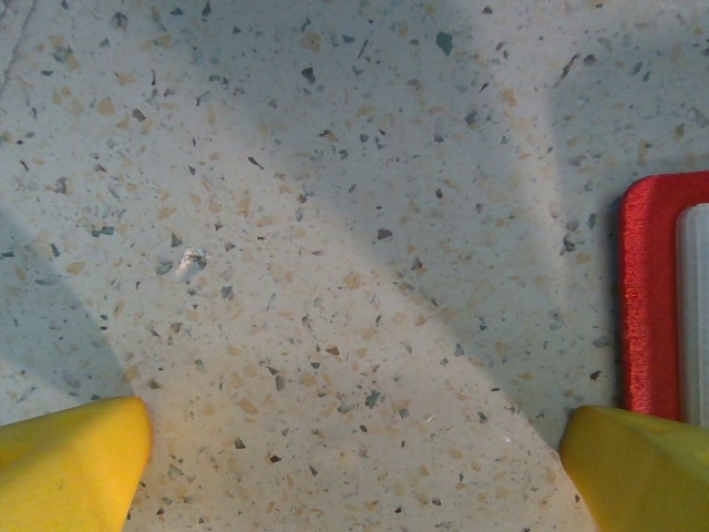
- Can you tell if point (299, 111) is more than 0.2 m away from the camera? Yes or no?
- No
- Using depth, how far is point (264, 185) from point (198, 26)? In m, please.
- 0.035 m
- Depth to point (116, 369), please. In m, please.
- 0.095 m
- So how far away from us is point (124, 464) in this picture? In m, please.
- 0.084 m
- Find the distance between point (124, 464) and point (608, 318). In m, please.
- 0.102 m
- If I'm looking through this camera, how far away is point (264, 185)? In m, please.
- 0.090 m
